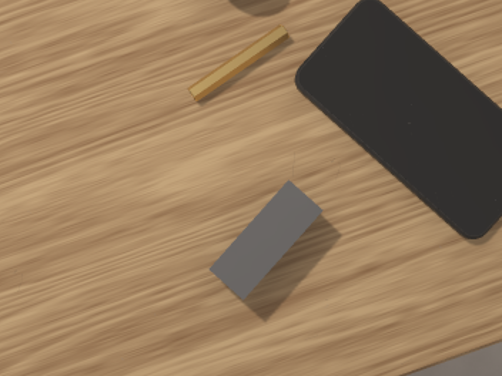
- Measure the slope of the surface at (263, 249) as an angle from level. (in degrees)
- around 0°
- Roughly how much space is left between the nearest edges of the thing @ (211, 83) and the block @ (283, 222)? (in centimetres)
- around 7.1 cm
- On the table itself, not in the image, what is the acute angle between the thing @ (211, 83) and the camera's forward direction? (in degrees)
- around 55°
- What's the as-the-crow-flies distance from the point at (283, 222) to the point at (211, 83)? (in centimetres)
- around 9.5 cm
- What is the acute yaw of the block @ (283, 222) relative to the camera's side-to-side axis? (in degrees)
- around 48°
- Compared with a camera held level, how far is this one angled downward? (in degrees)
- around 85°
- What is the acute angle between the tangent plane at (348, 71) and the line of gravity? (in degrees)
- around 90°
